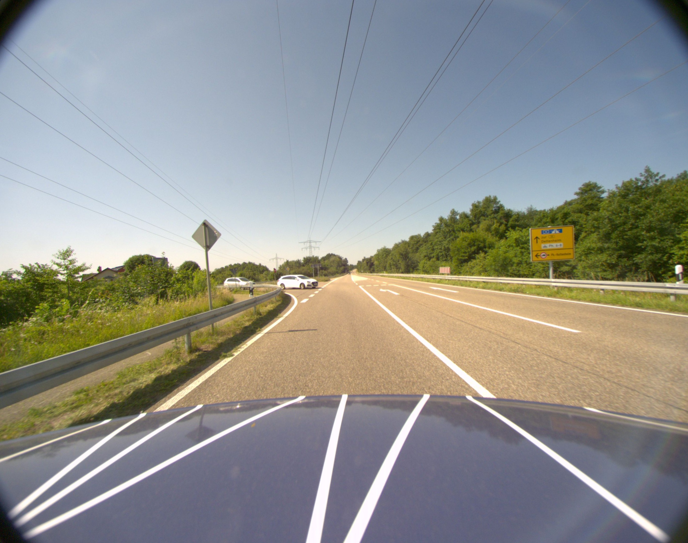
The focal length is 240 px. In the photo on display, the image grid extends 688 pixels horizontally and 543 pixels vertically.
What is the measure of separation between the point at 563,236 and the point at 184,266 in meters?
70.5

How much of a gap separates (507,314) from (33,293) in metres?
25.0

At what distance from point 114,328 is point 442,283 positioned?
22.7 meters

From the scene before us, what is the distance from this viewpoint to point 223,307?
1437 cm

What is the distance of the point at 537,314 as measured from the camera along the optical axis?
8012 mm

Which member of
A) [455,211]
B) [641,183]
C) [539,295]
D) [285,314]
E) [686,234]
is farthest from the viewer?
[455,211]

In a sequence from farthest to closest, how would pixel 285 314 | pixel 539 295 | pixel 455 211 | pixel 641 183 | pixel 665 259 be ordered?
pixel 455 211
pixel 641 183
pixel 665 259
pixel 539 295
pixel 285 314

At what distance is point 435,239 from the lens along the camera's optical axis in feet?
218

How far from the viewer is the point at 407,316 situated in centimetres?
845

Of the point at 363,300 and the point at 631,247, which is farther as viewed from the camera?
the point at 631,247

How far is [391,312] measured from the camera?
9441mm

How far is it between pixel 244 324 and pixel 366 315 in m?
4.19

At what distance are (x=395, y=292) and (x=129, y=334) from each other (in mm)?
14291

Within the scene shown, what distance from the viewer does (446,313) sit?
342 inches

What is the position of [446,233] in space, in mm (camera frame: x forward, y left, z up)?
(54942, -23092, 9239)

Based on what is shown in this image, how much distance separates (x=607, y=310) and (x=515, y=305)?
2.55 metres

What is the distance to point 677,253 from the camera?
14065 millimetres

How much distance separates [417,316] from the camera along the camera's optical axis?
8370 millimetres

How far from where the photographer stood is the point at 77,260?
47.8ft

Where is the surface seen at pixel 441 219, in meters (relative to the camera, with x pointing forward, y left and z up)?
(65.72, -26.02, 14.82)

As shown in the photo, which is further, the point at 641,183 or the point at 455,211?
the point at 455,211

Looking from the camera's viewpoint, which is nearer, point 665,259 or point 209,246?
point 209,246

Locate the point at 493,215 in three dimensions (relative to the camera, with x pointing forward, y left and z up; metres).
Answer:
(50.77, -31.16, 12.30)
